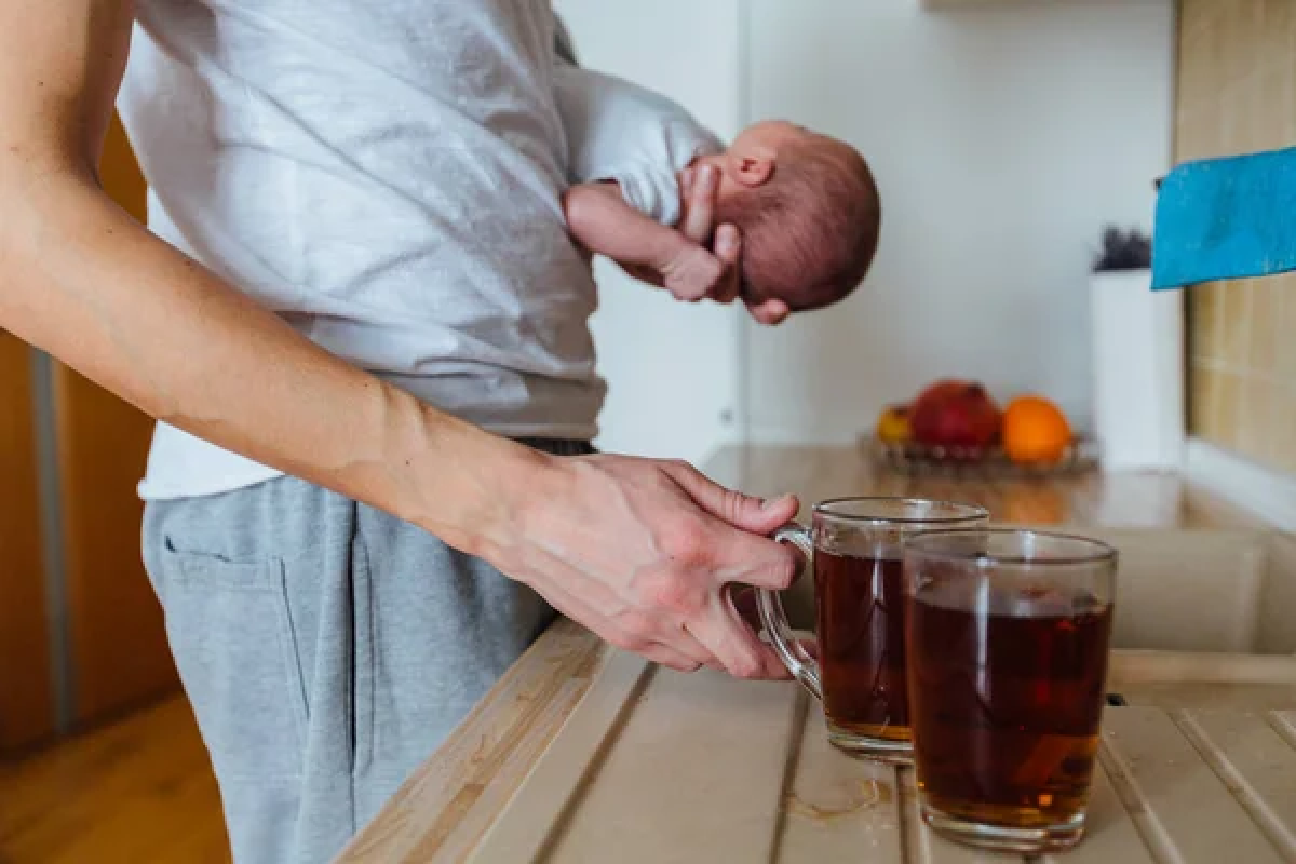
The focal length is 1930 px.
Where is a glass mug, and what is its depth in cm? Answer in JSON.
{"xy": [1005, 681], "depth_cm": 78.8}
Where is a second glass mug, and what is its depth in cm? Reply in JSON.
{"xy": [858, 614], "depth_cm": 86.7}
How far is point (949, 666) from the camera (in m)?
0.797
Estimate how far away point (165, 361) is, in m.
0.868
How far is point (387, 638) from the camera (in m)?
1.021
